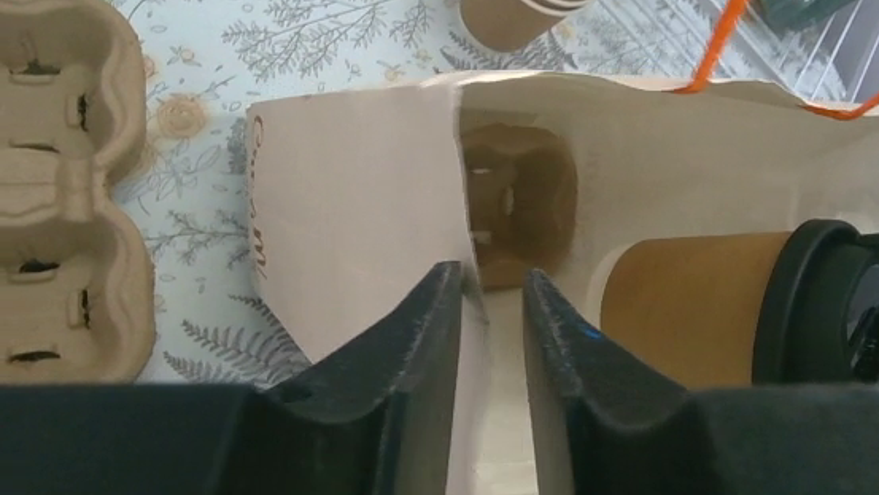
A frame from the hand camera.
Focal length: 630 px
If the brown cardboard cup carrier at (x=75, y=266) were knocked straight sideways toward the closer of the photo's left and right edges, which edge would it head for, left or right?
left

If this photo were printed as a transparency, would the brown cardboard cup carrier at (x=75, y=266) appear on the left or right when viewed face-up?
left

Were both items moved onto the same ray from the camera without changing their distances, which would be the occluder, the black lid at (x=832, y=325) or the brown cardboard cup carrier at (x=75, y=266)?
the black lid

